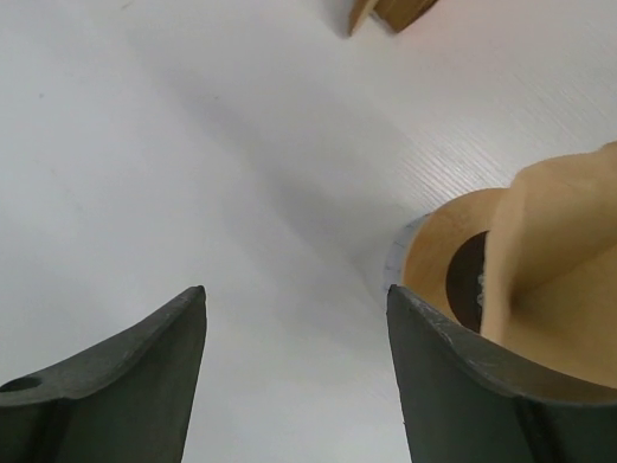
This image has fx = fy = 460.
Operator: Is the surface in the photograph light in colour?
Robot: Yes, the surface is light in colour.
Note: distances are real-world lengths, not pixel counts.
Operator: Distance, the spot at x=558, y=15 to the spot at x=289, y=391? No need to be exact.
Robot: The spot at x=558, y=15 and the spot at x=289, y=391 sit about 16 in from each other.
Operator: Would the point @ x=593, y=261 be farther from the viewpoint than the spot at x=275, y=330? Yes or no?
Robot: no
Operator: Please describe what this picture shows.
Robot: The picture shows a pale, smooth surface viewed from above, with two dark gripper fingers at the lower edge, tan curved objects at the right, one of which has a dark area inside, and part of a brown object at the top.
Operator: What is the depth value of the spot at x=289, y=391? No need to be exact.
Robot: Looking through the camera, the spot at x=289, y=391 is about 15 in away.
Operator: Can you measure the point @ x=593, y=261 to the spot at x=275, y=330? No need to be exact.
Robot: The distance from the point @ x=593, y=261 to the spot at x=275, y=330 is 10 in.
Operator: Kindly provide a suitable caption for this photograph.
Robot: A gripper positioned above a pale surface beside tan, curved objects.
